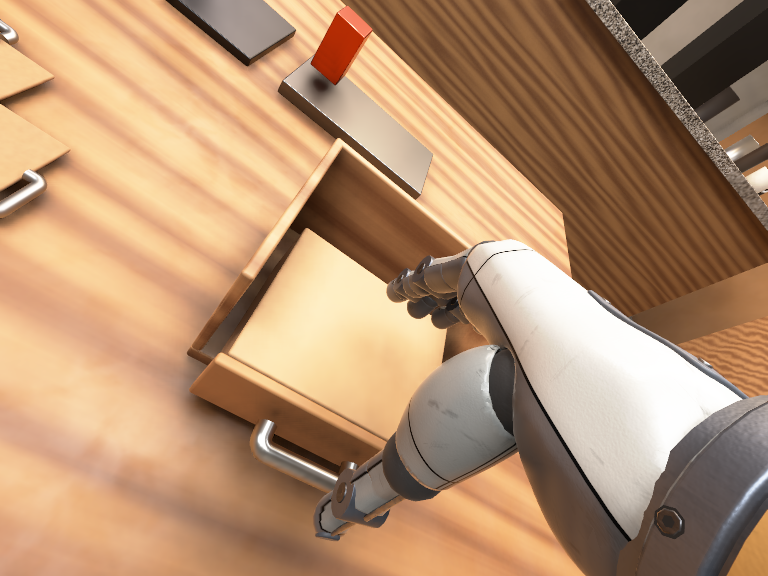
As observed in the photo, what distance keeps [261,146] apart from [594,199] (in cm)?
195.2

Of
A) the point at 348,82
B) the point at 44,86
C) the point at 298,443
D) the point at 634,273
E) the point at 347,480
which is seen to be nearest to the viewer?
the point at 347,480

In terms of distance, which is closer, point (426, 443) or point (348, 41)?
point (426, 443)

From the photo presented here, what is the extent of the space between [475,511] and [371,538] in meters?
0.117

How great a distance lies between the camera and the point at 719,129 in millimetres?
4030

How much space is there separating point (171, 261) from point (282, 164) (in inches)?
6.82

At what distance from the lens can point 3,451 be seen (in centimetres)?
19.1

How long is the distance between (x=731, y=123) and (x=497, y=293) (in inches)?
218.62

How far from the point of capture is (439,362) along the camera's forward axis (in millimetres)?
296

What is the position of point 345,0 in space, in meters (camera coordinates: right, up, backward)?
(-0.159, 1.189, -1.559)

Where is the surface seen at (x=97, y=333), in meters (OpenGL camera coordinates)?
(-0.181, -0.029, -0.238)

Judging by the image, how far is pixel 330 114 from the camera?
1.553 feet

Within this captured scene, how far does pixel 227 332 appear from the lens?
0.892 feet

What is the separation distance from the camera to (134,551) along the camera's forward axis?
203mm

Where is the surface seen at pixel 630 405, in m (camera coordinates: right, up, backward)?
(0.044, -0.021, -0.067)

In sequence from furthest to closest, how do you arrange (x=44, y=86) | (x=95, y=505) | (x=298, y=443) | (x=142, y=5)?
(x=142, y=5), (x=44, y=86), (x=298, y=443), (x=95, y=505)

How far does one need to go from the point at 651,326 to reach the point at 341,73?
3.313 meters

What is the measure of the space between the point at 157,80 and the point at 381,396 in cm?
36.1

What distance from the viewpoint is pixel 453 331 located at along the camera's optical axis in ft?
1.092

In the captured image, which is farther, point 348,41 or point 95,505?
point 348,41

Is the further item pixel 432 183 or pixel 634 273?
pixel 634 273

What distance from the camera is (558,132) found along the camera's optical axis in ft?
5.670

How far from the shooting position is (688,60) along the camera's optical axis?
5.572 feet
